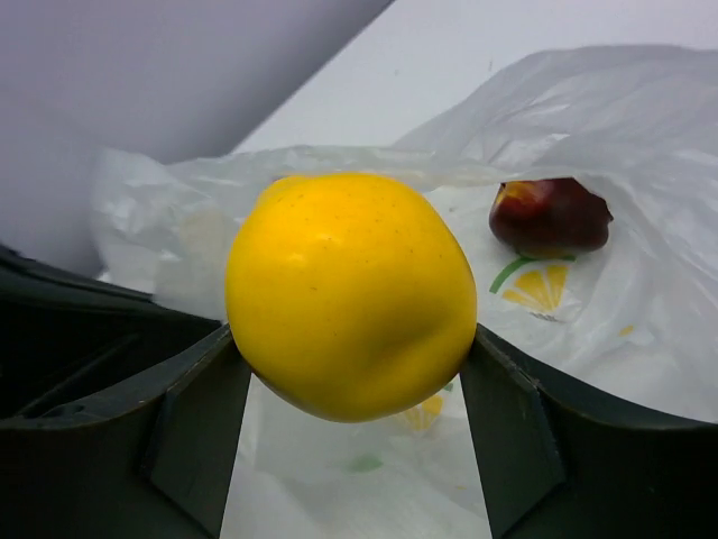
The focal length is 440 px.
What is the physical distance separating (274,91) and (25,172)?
31.4 cm

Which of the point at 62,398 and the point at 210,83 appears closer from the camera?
the point at 62,398

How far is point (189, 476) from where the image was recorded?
0.093 m

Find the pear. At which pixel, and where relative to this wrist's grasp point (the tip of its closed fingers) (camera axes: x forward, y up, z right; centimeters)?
[348, 292], offset (-5.2, 1.5, -0.2)

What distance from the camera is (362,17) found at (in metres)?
0.635

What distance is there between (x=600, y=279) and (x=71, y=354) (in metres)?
0.339

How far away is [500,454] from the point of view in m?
0.103

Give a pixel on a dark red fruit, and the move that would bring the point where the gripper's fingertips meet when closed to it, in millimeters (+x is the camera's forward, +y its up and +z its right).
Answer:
(550, 213), offset (169, 60, 141)

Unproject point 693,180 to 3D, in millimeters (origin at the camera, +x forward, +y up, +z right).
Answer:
(352, 70, 273)

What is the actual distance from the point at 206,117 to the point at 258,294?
0.526 metres

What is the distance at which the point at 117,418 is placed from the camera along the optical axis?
6.7 cm

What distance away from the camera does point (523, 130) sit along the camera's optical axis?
419mm

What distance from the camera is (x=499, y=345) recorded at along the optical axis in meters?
0.115

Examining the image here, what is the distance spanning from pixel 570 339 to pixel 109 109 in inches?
19.80

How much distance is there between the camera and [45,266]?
0.162 m

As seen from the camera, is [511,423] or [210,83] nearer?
[511,423]

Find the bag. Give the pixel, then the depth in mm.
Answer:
[628, 314], 315 mm

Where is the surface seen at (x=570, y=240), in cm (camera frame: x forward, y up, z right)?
(32.6, 2.0, 16.0)

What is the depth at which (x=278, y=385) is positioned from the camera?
10.7 centimetres

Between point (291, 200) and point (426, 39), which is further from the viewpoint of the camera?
point (426, 39)
